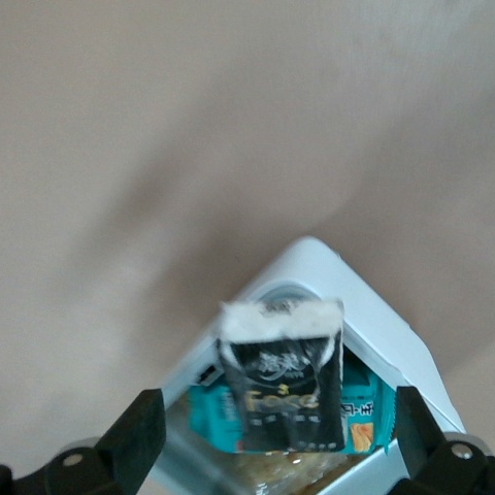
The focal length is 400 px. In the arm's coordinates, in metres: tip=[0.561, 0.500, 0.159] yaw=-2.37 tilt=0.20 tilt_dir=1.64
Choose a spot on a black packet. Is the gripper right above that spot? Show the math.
Black packet: pixel (279, 350)
Where the gripper would land: (280, 393)
Error right in the picture ≈ 0.000 m
Error up in the picture ≈ 0.022 m
Picture right, in the arm's axes = (cos(yaw), sin(yaw)) = (cos(-2.37), sin(-2.37)) = (-0.717, -0.697)
Picture up, in the arm's axes = (-sin(yaw), cos(yaw)) = (0.697, -0.717)
Move = error right × picture right + error up × picture up = 0.000 × (-0.717, -0.697) + 0.022 × (0.697, -0.717) = (0.015, -0.016) m
Goal = tip + move = (0.561, 0.500) + (0.015, -0.016) = (0.576, 0.484) m
Distance to move = √(0.015² + (-0.016)²) = 0.022 m
Lined up (within 0.02 m)? 0.022 ≥ 0.02, so no
